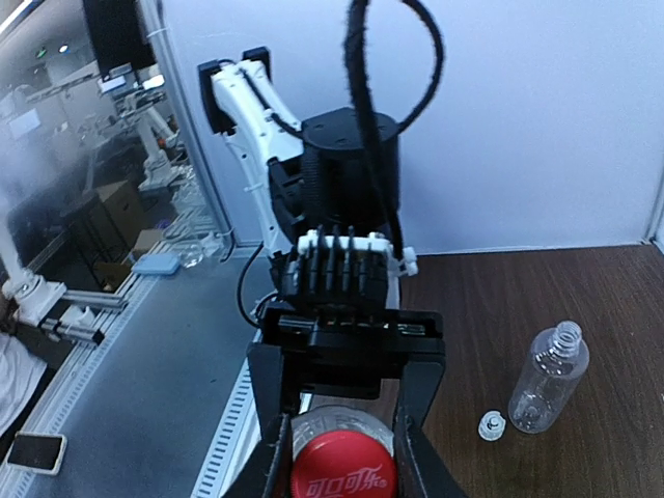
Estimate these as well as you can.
Relative to the white cap at pixel (490, 423), the gripper is on the left.
In this photo, the way the red cap at pixel (342, 478) must go, left or right, to reach the white cap at pixel (490, 423) is right.
the red cap at pixel (342, 478) is the destination; in depth from the camera, the white cap at pixel (490, 423) goes closer
